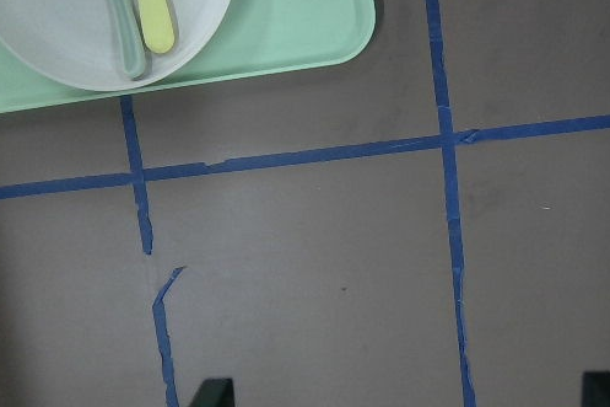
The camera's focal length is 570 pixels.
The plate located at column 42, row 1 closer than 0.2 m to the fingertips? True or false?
False

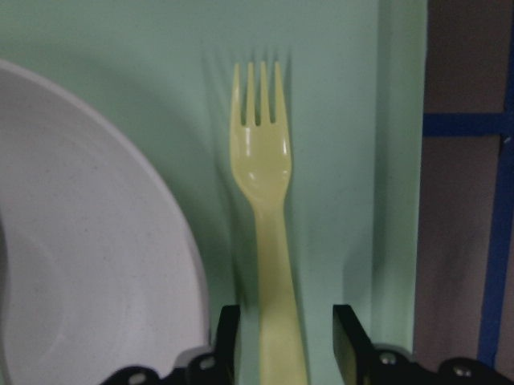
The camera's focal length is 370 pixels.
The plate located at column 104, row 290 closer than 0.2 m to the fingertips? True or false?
True

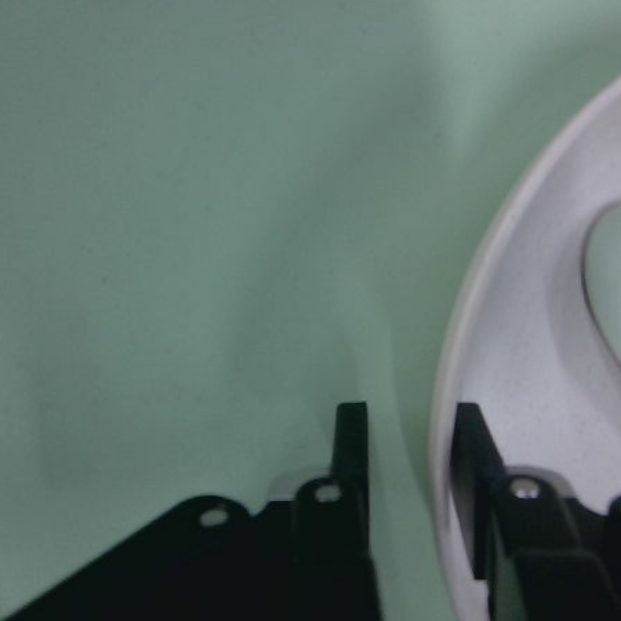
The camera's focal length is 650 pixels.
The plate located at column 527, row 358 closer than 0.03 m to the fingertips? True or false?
False

